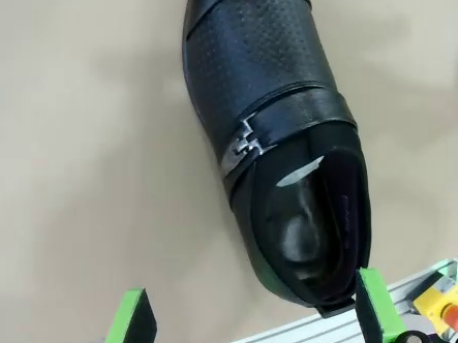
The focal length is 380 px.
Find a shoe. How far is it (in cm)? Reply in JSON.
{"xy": [274, 116], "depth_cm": 20.0}
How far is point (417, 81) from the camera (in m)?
0.310
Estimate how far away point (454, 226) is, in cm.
36.7
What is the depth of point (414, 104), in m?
0.314
